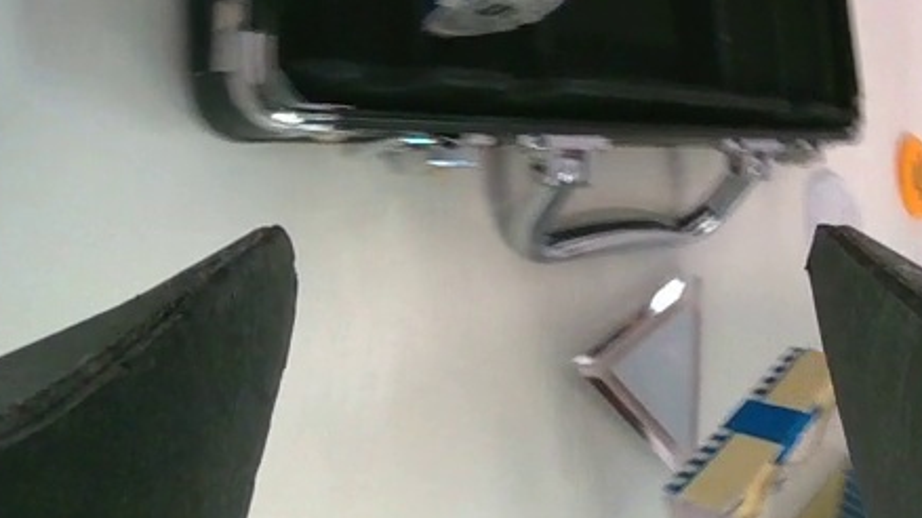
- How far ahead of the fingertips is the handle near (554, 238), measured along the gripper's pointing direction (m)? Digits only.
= 0.074
